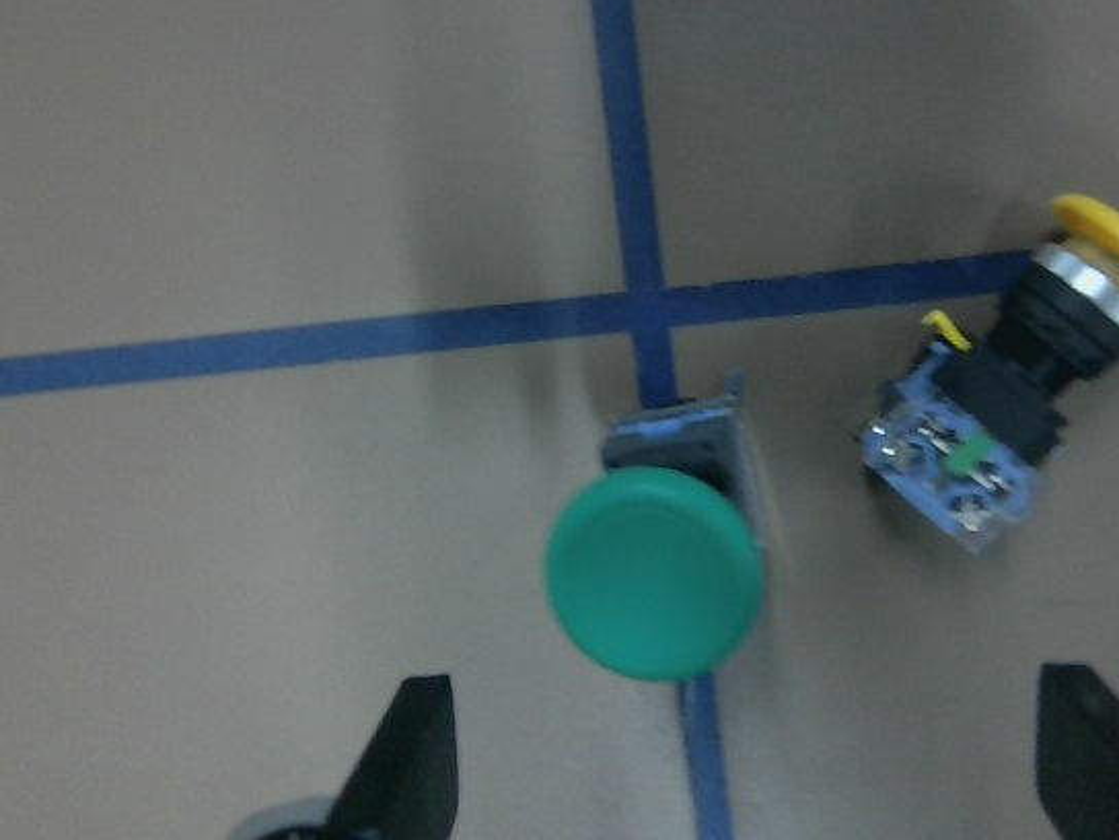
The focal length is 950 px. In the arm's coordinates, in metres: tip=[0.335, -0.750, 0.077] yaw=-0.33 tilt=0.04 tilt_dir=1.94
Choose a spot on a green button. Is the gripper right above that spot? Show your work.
Green button: pixel (655, 571)
Spot straight below the gripper: (736, 674)
Gap right in the image ~ -0.014 m
Gap up in the image ~ 0.019 m
Image right, in the arm's axes = (cos(yaw), sin(yaw)) = (cos(-0.33), sin(-0.33)) = (0.946, -0.324)
Image up, in the arm's axes = (-sin(yaw), cos(yaw)) = (0.324, 0.946)
Move = gap right * image right + gap up * image up = -0.014 * (0.946, -0.324) + 0.019 * (0.324, 0.946) = (-0.007, 0.023) m
Target = tip + move = (0.335, -0.750) + (-0.007, 0.023) = (0.328, -0.727) m
Length of the move = sqrt((-0.007)**2 + 0.023**2) = 0.024 m
Lined up (within 0.02 m)? 0.024 >= 0.02, so no
